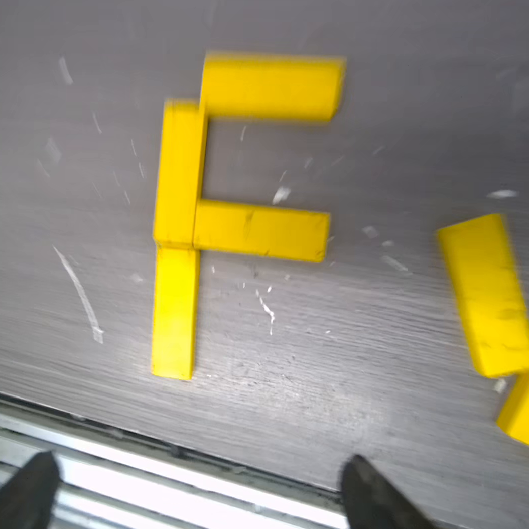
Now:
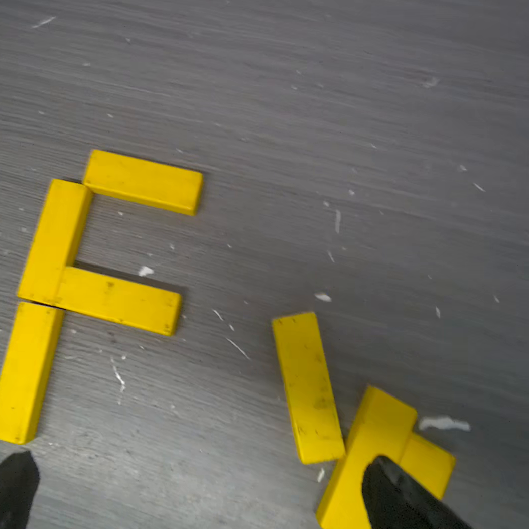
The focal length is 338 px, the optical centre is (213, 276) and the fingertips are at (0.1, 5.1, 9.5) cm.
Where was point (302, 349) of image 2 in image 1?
[483, 258]
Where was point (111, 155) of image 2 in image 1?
[227, 66]
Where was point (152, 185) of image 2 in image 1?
[280, 94]
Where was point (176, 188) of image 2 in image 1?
[309, 93]
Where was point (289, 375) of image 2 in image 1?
[466, 288]
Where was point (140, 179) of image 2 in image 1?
[265, 89]
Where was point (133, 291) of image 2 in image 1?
[275, 220]
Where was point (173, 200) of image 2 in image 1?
[307, 108]
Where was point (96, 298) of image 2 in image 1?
[236, 233]
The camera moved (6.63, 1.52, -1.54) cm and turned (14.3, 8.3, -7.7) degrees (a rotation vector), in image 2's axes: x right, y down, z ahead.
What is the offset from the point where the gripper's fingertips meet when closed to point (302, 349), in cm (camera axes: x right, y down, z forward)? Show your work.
Match in image 1: (483, 258)
Lens distortion: small
Without the rotation = (483, 258) rotated by (-14.3, -8.3, 7.7) degrees = (412, 372)
Disparity in x = 412 - 302 = 110 px
Pixels from centre = 412 - 213 = 199 px
Depth = (focal length * move right - pixels from centre * move ahead) / disparity = (338 * 6.63 - 199 * (-1.54)) / 110 = (2240.94 - (-306.46)) / 110 = 2547.4 / 110 = 23.2 cm
Right of the camera: about 6.1 cm
Down from the camera: about 4.7 cm
From the fingertips = (right, down, depth) - fingertips = (6.1, 4.7, 23.2) - (0.1, 5.1, 9.5) = (6.0, -0.4, 13.7) cm
Between the fingers? no
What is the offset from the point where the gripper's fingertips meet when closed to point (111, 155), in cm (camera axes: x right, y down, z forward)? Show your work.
Match in image 1: (227, 66)
Lens distortion: small
Without the rotation = (227, 66) rotated by (-14.3, -8.3, 7.7) degrees = (199, 169)
Disparity in x = 199 - 111 = 88 px
Pixels from centre = 199 - 213 = -14 px
Depth = (focal length * move right - pixels from centre * move ahead) / disparity = (338 * 6.63 - (-14) * (-1.54)) / 88 = (2240.94 - 21.56) / 88 = 2219.38 / 88 = 25.2 cm
Right of the camera: about -7.6 cm
Down from the camera: about -8.4 cm
From the fingertips = (right, down, depth) - fingertips = (-7.6, -8.4, 25.2) - (0.1, 5.1, 9.5) = (-7.7, -13.5, 15.7) cm
Between the fingers? no
